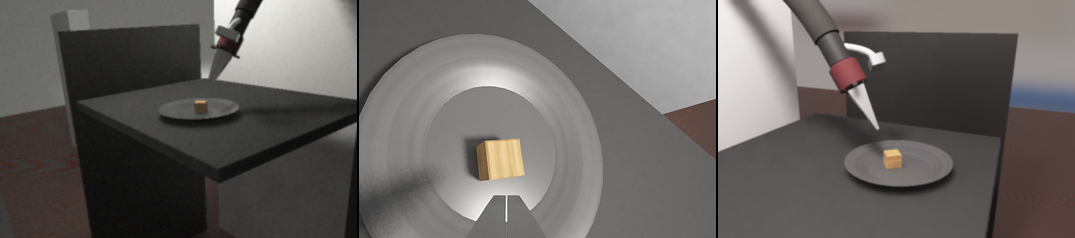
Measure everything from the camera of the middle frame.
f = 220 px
### Is the cube at <499, 159> less than 30 mm from where the fingers end?
No.

